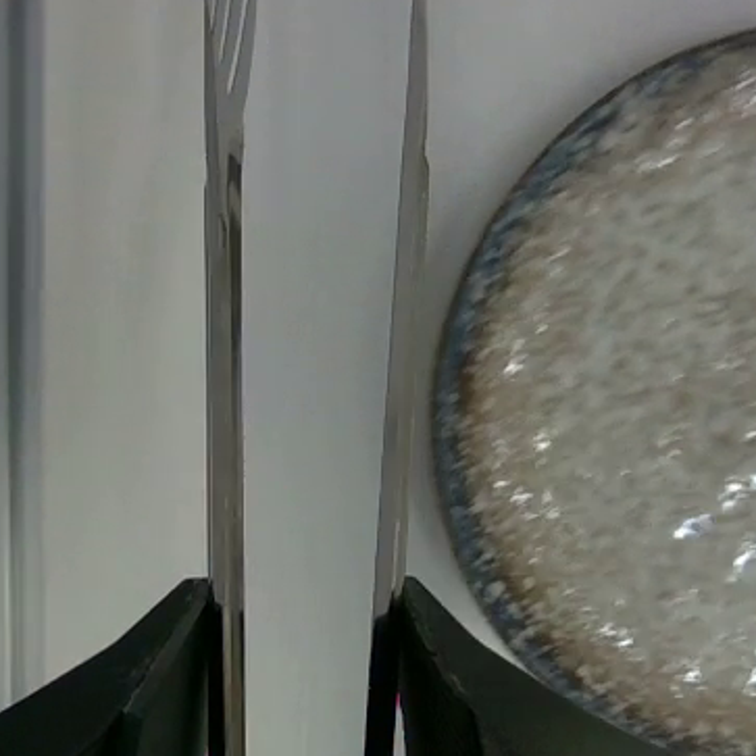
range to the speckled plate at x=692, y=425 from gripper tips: 21.9 cm
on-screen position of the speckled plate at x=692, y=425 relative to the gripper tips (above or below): above
